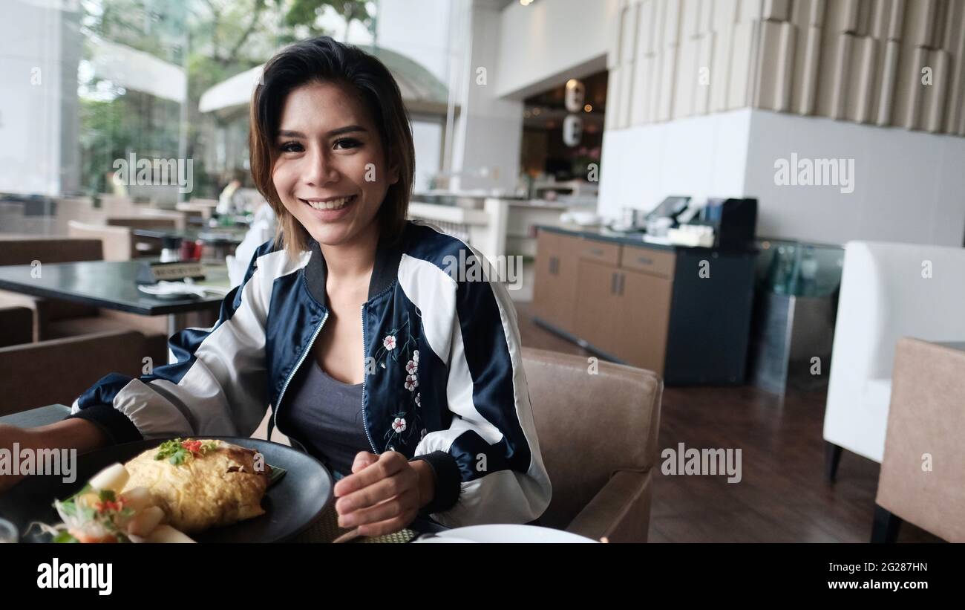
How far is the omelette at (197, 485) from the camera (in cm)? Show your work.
Endpoints: (125, 483), (267, 489)
Actual span ~ 14.0 cm
Span in pixels = sqrt((267 - 125)**2 + (489 - 483)**2) = 142 px
Focal length ~ 690 px
Depth = focal length * actual span / span in pixels = 690 * 14.0 / 142 = 68.0 cm
